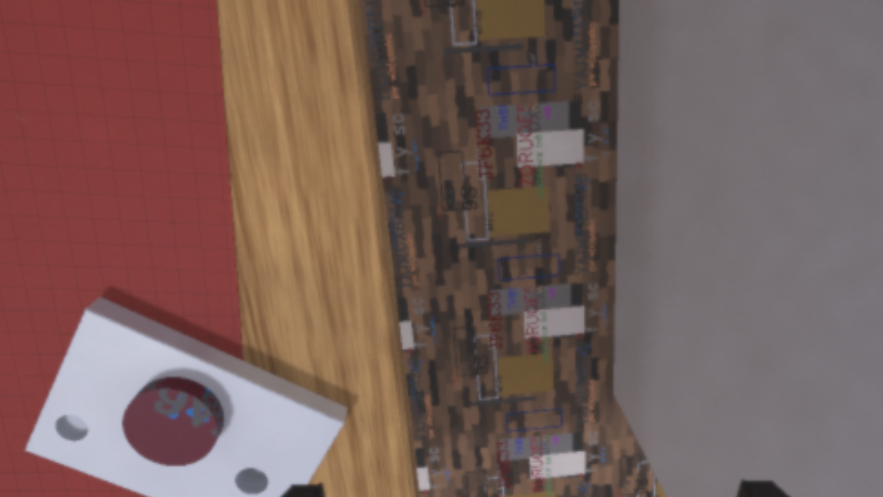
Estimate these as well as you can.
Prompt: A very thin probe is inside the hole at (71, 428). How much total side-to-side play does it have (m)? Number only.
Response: 0.01

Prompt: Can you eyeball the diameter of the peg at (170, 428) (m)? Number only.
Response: 0.03

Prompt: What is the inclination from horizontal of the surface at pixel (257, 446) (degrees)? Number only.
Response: 0

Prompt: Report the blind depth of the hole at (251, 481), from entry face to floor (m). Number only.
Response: 0.01

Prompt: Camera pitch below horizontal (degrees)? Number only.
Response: 73

